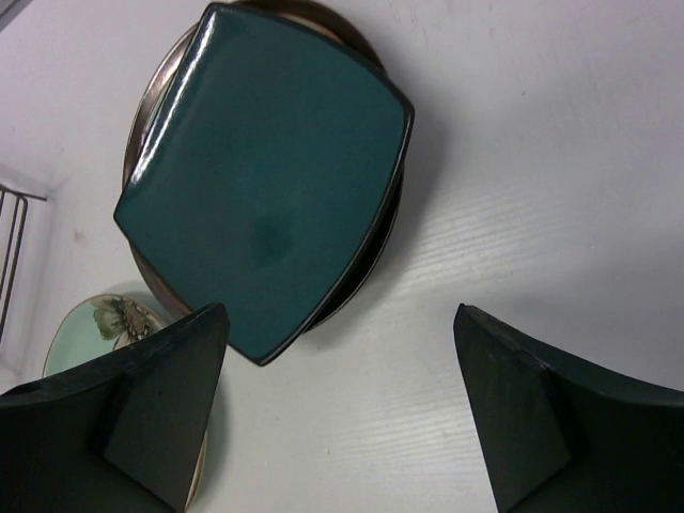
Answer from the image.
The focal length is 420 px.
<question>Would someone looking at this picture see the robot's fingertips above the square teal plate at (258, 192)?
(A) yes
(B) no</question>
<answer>B</answer>
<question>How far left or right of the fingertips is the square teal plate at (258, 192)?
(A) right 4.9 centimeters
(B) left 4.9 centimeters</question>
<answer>B</answer>
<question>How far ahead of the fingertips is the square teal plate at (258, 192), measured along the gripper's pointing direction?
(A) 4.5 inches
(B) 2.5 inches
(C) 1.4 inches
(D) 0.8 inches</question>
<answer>A</answer>
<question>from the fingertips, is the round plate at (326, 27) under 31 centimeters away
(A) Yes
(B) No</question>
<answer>A</answer>
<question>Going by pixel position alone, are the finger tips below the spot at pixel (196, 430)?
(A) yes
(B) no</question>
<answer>B</answer>
